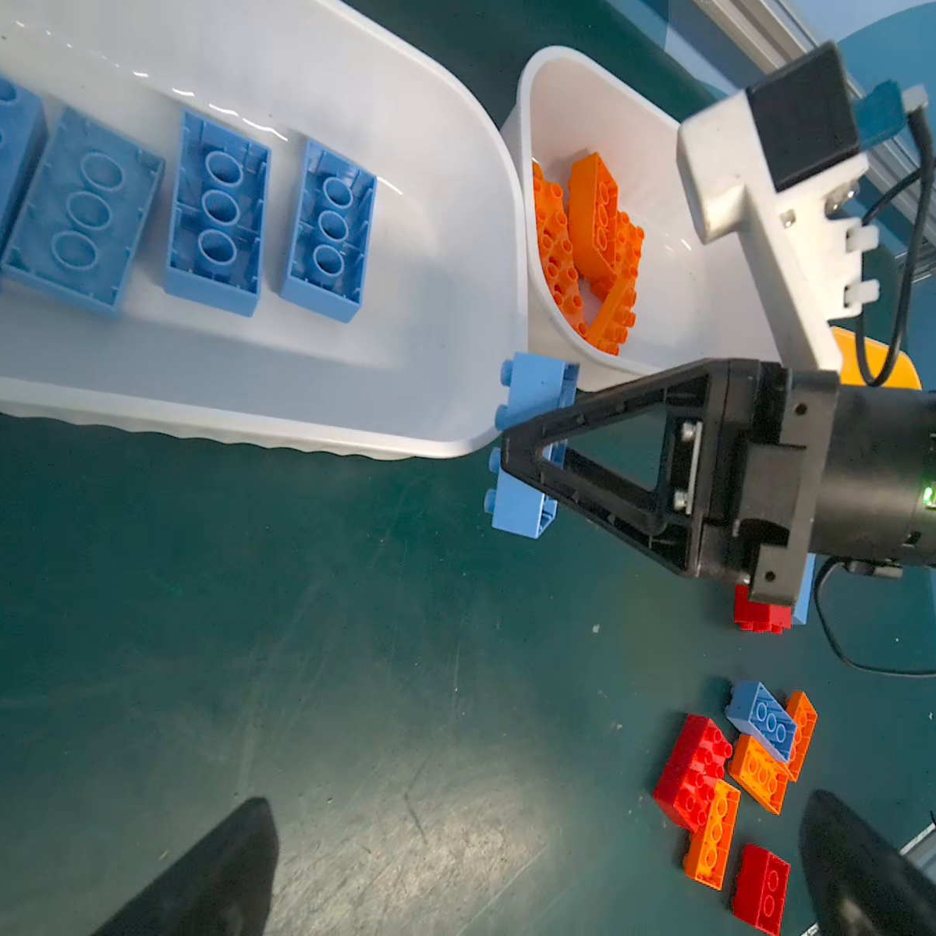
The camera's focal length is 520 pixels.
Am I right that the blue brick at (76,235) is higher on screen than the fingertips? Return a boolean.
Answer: True
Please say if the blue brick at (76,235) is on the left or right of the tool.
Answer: Left
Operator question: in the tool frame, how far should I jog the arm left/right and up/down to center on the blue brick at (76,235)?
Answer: 16.1 centimetres to the left, 8.2 centimetres up
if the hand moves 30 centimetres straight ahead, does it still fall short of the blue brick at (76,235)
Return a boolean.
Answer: False
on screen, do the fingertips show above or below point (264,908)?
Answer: Above
